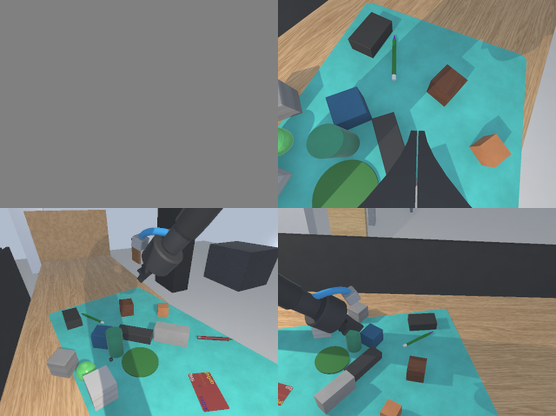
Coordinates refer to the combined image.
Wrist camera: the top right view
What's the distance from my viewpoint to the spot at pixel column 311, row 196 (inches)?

around 8.2 in

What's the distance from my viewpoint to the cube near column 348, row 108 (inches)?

around 8.3 in

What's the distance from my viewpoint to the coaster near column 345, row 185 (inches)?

around 8.5 in

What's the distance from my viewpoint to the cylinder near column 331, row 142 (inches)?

around 6.7 in

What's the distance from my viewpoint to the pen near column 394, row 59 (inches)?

around 11.7 in

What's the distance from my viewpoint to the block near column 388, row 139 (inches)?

around 8.7 in

